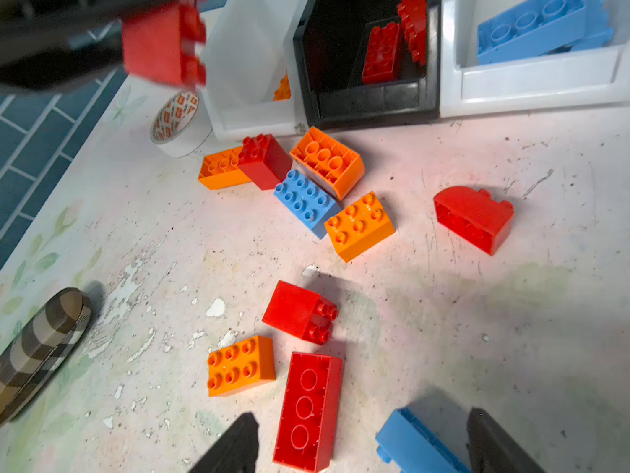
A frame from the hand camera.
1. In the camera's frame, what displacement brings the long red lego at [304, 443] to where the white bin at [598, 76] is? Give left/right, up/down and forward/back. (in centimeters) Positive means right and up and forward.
(+18.9, +22.0, +0.2)
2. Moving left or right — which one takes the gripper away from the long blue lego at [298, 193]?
right
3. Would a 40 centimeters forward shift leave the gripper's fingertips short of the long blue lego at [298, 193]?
No.
